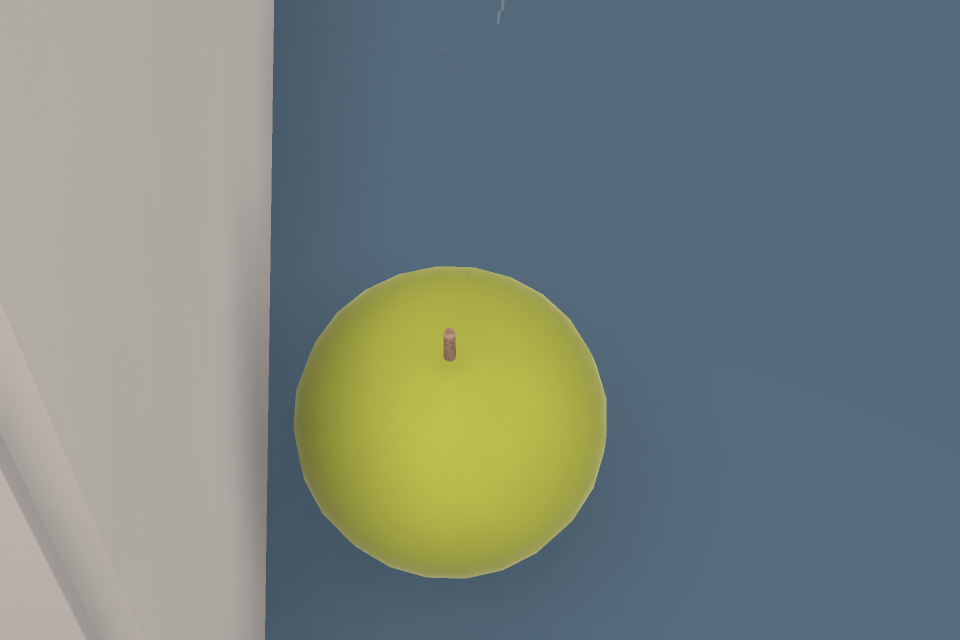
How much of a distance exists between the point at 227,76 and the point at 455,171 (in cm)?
11.6

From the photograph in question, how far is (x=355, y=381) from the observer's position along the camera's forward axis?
0.419 m

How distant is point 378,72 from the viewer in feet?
1.724

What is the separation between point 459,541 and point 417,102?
0.144 meters

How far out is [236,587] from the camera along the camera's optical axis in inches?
15.51

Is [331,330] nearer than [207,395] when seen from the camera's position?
No

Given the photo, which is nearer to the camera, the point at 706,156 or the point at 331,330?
the point at 331,330

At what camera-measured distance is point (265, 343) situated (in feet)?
1.567

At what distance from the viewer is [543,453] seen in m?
0.417

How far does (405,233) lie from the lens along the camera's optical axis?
0.503 metres

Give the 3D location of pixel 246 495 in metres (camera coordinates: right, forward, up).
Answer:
(-0.048, 0.420, -0.036)

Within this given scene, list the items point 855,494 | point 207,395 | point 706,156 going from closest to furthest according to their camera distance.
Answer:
point 207,395 < point 855,494 < point 706,156

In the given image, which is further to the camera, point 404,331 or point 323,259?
point 323,259

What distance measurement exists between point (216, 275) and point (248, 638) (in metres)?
0.085

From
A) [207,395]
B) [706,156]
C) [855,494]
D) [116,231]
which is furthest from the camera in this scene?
[706,156]

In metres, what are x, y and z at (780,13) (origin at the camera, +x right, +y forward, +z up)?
(0.079, 0.535, 0.081)

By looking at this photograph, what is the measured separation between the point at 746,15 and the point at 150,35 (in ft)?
0.892

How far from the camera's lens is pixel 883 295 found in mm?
496

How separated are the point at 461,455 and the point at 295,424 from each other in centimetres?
4.4

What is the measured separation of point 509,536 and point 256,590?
2.27 inches

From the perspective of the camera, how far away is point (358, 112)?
0.520 metres

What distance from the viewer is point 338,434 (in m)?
0.419

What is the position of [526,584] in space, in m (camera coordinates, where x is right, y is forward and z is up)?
(0.011, 0.460, -0.060)
